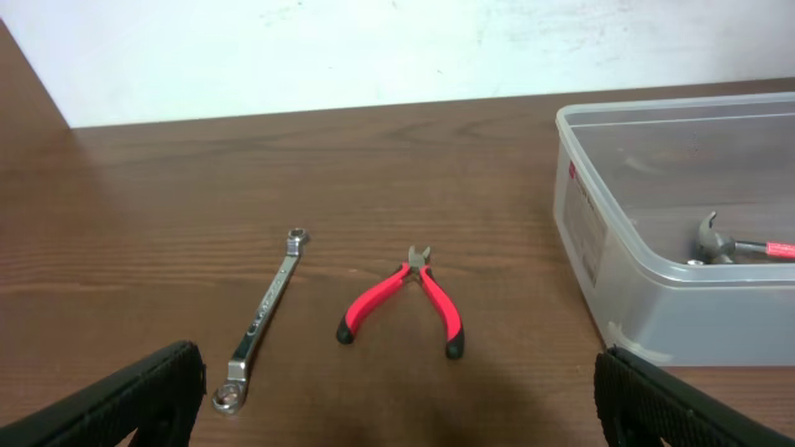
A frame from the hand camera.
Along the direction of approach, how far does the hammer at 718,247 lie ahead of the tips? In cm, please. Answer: 20.0 centimeters
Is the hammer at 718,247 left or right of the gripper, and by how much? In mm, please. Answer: right by 247 millimeters
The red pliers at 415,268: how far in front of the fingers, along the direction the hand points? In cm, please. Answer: 20.8 centimeters
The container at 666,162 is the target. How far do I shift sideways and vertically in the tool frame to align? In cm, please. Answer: right by 22.9 centimeters; down by 3.1 centimeters
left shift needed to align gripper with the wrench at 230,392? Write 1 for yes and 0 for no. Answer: 1
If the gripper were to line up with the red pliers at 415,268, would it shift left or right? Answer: right
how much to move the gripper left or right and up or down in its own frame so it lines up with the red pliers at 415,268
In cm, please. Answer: right by 1.3 centimeters; down by 10.5 centimeters
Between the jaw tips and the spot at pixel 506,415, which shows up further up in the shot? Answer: the jaw tips
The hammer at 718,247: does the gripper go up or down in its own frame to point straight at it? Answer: down
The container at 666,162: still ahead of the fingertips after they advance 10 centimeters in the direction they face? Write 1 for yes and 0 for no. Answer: 1
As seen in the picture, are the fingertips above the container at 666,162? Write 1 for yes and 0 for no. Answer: 0
